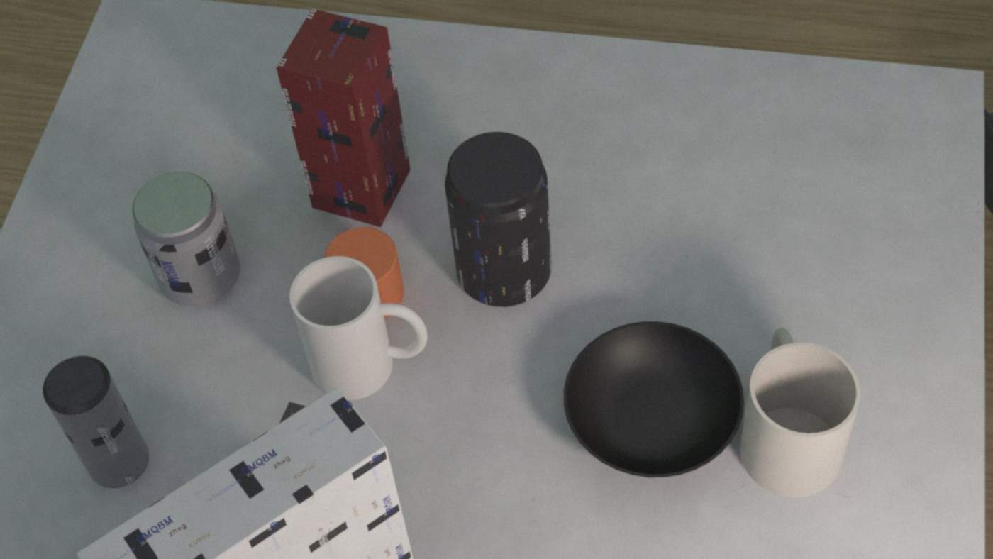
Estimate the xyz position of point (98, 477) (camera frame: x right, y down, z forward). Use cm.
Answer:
(-33.1, 16.5, 127.1)

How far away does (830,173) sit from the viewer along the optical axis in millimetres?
1434

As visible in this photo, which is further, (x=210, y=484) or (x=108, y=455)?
(x=108, y=455)

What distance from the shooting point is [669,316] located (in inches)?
53.30

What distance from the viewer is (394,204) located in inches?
56.75

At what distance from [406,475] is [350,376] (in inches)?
3.80

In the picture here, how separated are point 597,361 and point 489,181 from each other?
18.3cm

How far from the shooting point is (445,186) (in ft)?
4.207

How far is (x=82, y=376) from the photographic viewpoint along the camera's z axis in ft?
3.915

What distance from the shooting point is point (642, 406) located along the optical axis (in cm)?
129.9

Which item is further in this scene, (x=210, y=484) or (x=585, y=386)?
(x=585, y=386)

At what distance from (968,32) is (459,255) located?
55.60 inches

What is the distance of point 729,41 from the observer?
2.459m

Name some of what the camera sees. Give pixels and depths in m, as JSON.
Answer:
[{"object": "jar", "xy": [499, 218], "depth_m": 1.258}, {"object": "box", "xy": [345, 115], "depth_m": 1.302}]

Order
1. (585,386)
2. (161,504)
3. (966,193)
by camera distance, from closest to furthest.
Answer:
(161,504)
(585,386)
(966,193)

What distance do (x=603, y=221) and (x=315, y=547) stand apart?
0.545 m

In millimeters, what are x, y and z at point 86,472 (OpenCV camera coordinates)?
(-348, 164, 1297)

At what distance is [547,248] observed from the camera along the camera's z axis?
4.385ft
